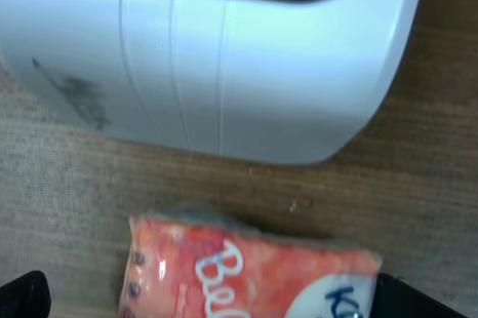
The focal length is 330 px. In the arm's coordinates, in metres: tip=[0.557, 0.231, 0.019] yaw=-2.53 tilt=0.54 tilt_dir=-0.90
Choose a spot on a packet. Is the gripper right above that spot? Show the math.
Packet: pixel (231, 290)
Going straight down, the gripper lands at: (208, 288)
Error right in the picture ≈ 0.006 m
Error up in the picture ≈ 0.000 m
Picture right, in the arm's axes = (cos(yaw), sin(yaw)) = (cos(-2.53), sin(-2.53)) = (-0.819, -0.574)
Picture up, in the arm's axes = (-sin(yaw), cos(yaw)) = (0.574, -0.819)
Move = error right × picture right + error up × picture up = 0.006 × (-0.819, -0.574) + 0.000 × (0.574, -0.819) = (-0.005, -0.003) m
Target = tip + move = (0.557, 0.231) + (-0.005, -0.003) = (0.552, 0.228) m
Distance to move = √((-0.005)² + (-0.003)²) = 0.006 m
Lined up (within 0.02 m)? 0.006 < 0.02, so yes
